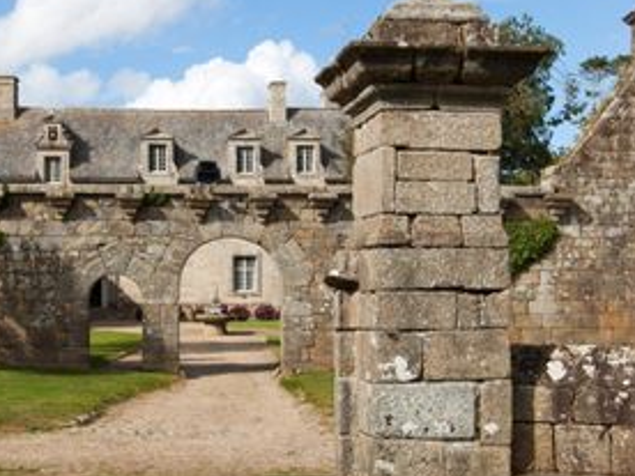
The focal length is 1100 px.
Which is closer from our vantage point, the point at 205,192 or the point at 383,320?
the point at 383,320

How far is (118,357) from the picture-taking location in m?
24.9

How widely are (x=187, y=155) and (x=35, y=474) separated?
3045cm

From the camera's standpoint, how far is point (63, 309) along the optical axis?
20.9m

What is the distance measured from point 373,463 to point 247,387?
13252 millimetres

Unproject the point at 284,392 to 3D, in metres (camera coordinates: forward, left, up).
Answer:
(18.98, 0.59, -2.64)

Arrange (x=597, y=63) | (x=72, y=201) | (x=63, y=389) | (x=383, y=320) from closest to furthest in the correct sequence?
(x=383, y=320) < (x=63, y=389) < (x=72, y=201) < (x=597, y=63)

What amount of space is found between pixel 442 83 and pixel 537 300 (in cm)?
1533

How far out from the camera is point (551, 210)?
70.6 feet

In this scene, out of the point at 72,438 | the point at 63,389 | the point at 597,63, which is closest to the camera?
the point at 72,438

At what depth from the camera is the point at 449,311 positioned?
6692 mm

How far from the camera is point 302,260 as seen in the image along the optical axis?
21780mm

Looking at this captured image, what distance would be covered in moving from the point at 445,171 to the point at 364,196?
1.90ft

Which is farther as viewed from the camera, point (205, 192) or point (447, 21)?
point (205, 192)

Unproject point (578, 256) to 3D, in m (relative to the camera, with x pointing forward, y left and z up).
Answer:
(21.57, -4.87, -0.33)

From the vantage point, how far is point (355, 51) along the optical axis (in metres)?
6.52

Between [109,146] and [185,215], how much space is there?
62.5 ft

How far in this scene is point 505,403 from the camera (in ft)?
22.2

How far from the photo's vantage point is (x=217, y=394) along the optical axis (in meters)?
18.5

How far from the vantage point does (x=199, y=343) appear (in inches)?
1223

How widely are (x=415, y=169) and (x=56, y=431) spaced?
26.7ft

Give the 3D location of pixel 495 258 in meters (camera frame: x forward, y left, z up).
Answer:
(6.79, -1.06, -0.12)
